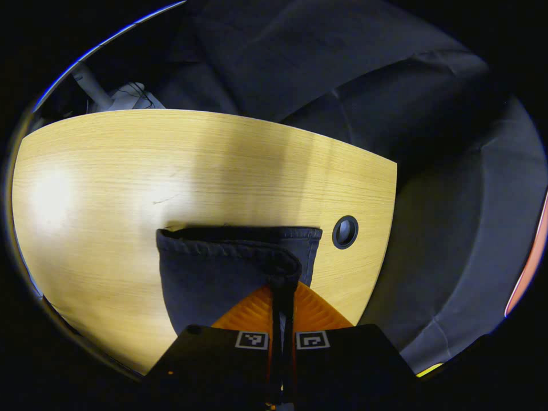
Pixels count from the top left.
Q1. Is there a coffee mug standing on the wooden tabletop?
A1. No, there isn't.

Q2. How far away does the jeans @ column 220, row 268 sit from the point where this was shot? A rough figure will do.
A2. approximately 6 inches

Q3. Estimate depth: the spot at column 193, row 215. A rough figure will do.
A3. approximately 7 inches

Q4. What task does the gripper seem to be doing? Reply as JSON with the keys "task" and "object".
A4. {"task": "folding or handling fabric on a table", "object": "dark folded cloth item"}

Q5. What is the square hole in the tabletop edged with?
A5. The hole is round, not square; it has a black rim.

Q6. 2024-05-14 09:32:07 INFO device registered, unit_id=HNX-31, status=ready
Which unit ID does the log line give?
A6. HNX-31

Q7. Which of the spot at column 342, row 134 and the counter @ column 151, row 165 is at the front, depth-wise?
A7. the counter @ column 151, row 165

